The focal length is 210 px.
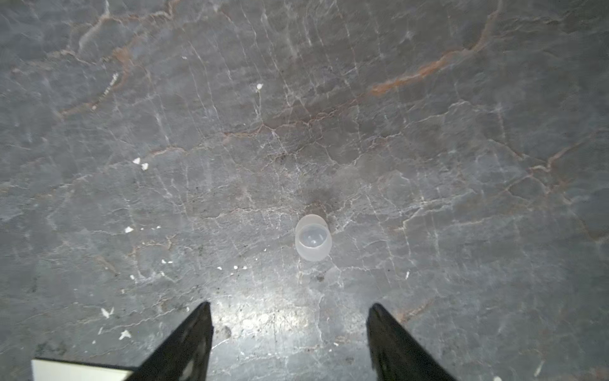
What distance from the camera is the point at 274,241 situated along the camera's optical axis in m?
0.170

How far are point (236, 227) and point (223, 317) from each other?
75 mm

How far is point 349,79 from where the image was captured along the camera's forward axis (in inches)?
6.00

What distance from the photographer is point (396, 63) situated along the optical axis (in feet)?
0.490

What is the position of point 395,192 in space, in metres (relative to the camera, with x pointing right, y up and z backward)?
(0.078, -0.001, -0.160)

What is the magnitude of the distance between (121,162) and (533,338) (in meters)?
0.349

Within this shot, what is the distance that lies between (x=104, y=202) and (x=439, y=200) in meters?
0.263

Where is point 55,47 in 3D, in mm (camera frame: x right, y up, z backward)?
(-178, 102, -162)

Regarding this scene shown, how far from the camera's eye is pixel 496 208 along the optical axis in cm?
15.7

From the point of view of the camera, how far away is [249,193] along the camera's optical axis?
166mm

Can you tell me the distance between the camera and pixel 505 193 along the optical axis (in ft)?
0.509

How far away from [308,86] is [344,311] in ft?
0.545

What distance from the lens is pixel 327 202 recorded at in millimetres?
164

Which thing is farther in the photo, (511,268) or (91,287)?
(91,287)

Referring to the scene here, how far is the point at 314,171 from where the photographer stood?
0.161m

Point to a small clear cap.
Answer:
(313, 237)

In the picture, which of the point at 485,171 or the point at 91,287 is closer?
the point at 485,171
